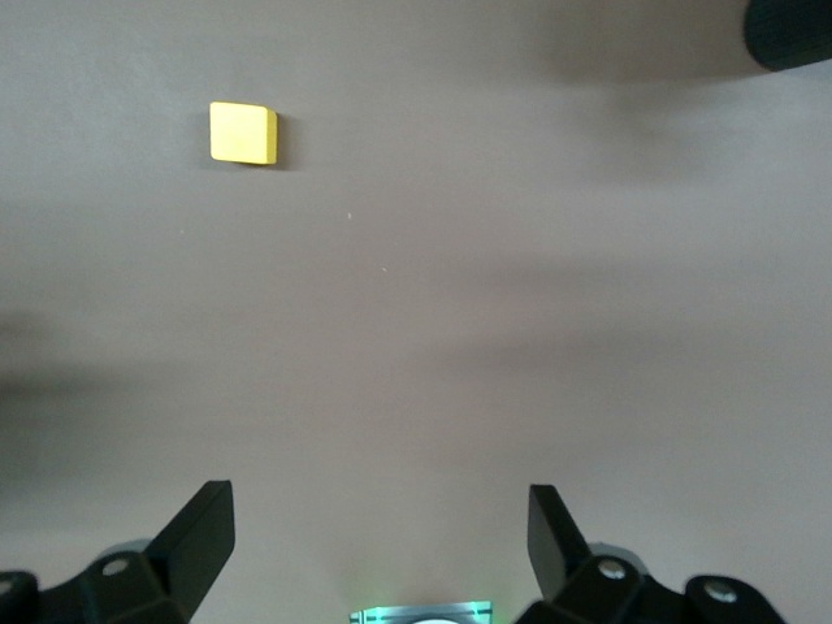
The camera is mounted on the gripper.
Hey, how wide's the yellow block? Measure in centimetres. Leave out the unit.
5.8
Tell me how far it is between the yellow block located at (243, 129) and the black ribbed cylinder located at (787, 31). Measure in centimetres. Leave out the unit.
49.8
